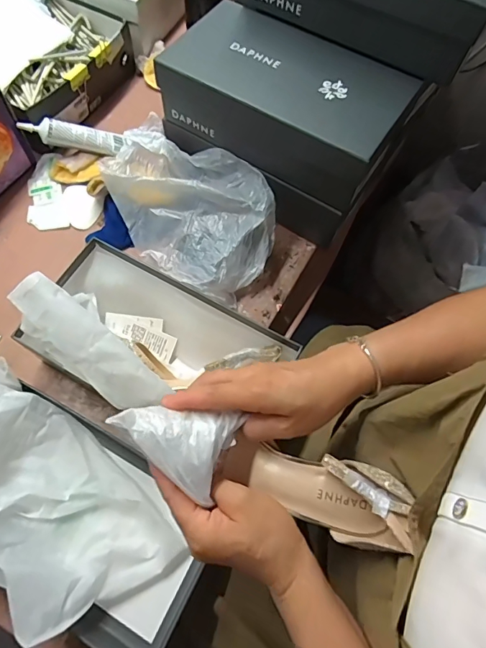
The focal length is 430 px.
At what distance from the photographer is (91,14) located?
69.7 cm

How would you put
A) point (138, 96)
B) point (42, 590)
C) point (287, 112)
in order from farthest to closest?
point (138, 96) > point (287, 112) > point (42, 590)

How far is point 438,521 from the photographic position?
27.7cm

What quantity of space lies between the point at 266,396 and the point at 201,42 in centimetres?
45.8

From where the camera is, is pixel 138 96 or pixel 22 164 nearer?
pixel 22 164

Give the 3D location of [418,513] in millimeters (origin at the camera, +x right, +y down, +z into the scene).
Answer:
(111, 119, 291)

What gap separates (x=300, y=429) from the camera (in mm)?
356

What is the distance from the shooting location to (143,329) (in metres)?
0.56

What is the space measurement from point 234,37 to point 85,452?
1.784 ft

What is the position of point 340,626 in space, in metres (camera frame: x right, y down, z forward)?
(0.068, 0.213, 0.329)

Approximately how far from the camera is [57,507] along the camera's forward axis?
1.579 feet

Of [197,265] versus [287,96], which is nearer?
[287,96]

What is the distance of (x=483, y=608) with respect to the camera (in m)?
0.23

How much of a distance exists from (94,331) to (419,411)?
0.991 ft

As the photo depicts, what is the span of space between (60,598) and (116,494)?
0.10m

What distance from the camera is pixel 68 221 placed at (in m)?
0.64

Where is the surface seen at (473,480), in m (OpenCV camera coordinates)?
(0.135, 0.091, 0.269)

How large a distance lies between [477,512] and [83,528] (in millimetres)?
399

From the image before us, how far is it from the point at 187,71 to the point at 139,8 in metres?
0.32

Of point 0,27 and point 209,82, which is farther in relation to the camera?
point 0,27

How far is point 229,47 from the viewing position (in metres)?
0.52

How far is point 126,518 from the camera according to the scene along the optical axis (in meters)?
0.49

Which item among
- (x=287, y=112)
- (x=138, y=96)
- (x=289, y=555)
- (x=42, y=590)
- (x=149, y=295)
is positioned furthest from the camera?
(x=138, y=96)
